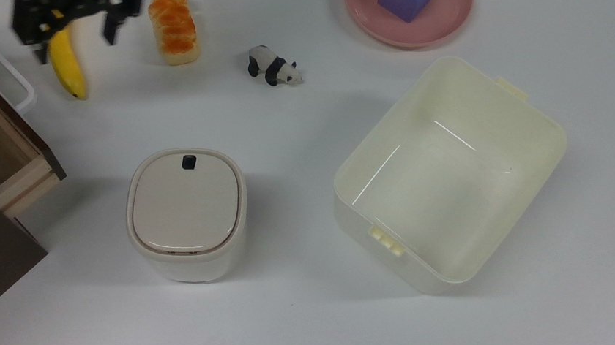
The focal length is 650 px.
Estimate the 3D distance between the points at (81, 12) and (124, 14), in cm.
7.1
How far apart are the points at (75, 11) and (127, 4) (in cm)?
8.7
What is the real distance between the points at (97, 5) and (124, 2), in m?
0.054
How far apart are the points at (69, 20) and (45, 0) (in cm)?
3.5
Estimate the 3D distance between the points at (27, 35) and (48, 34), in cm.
2.5
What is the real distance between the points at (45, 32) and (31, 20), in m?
0.032
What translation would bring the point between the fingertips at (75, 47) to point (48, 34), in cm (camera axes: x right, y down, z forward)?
-0.7, -0.5, -6.7
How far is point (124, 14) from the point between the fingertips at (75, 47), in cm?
7.1
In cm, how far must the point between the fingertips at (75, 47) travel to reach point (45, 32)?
7.2
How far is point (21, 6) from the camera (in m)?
0.662
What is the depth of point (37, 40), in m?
0.705
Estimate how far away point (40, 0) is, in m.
0.665
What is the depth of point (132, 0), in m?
0.749
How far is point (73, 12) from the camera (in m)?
0.688
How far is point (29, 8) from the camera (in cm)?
65.2
